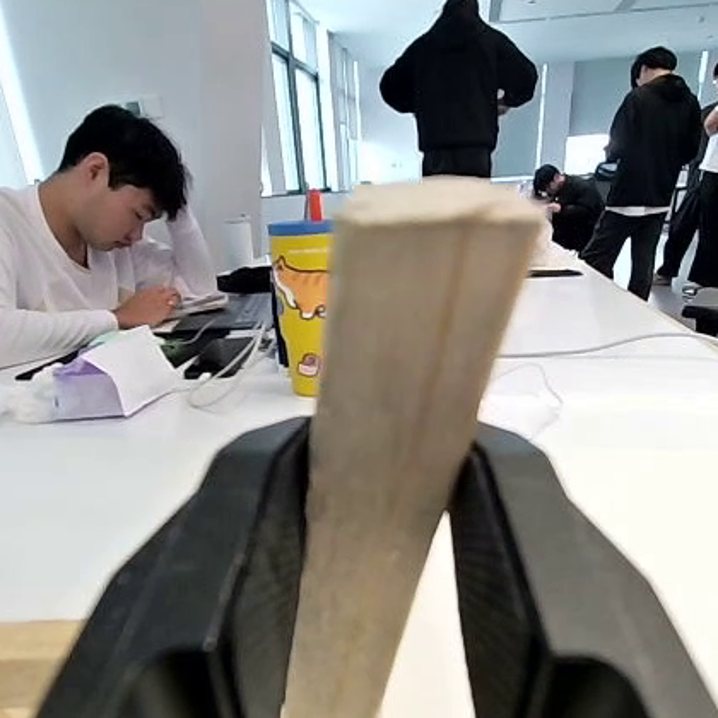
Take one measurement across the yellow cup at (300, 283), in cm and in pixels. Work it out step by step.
Real size ≈ 17.6 cm
Edges: (300, 223), (300, 394)
Apparent size = 394 - 223 = 171 px
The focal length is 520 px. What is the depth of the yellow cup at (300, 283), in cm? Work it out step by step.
Depth = focal length · real size / apparent size = 520 · 17.6 / 171 = 53.5 cm
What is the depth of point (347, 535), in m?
0.09
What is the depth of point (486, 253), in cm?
6.5
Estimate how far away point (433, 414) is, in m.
0.07
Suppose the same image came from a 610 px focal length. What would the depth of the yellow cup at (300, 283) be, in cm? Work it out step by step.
Depth = focal length · real size / apparent size = 610 · 17.6 / 171 = 62.8 cm
